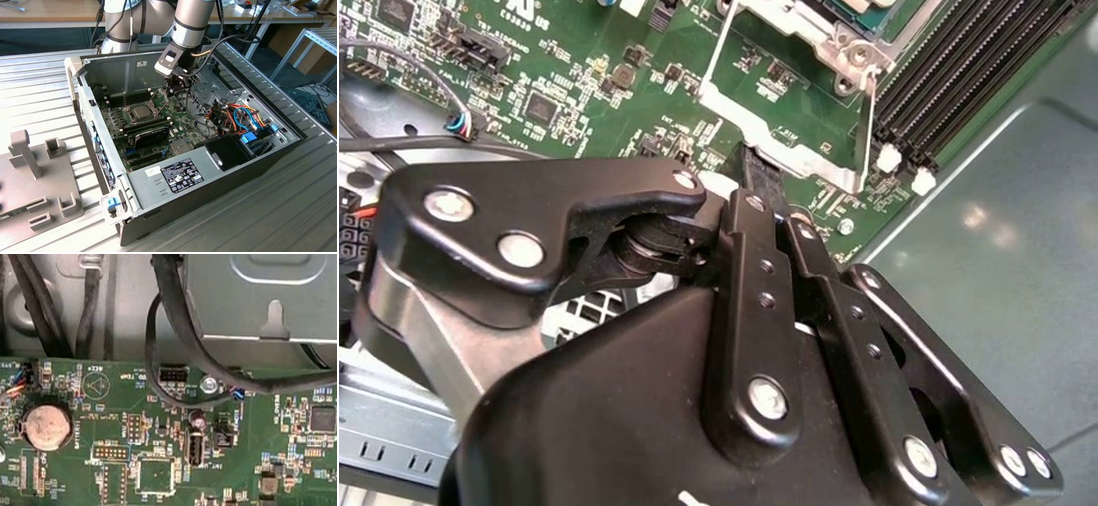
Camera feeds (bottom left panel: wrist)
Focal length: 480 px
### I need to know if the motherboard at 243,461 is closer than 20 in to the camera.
Yep

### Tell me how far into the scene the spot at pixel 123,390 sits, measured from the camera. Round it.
8 in

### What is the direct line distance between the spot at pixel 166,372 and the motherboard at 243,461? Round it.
2 in

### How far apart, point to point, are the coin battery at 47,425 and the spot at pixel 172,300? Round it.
4 in

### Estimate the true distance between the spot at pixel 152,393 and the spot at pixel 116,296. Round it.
2 in

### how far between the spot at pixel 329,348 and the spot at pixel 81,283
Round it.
5 in

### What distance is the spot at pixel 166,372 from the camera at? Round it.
8 in

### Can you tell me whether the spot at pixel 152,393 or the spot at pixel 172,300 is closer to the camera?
The spot at pixel 172,300

